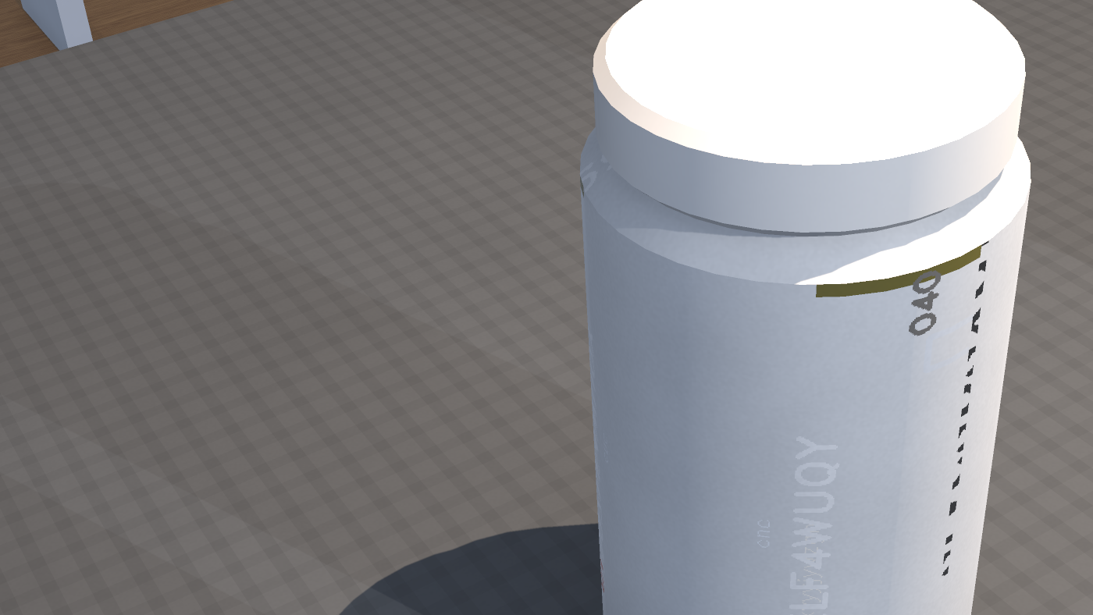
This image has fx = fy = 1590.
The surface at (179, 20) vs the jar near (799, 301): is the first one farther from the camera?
yep
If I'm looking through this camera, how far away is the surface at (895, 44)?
24.1 cm
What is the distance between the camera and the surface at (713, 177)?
22.4 cm
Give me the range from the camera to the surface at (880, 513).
25.3 cm
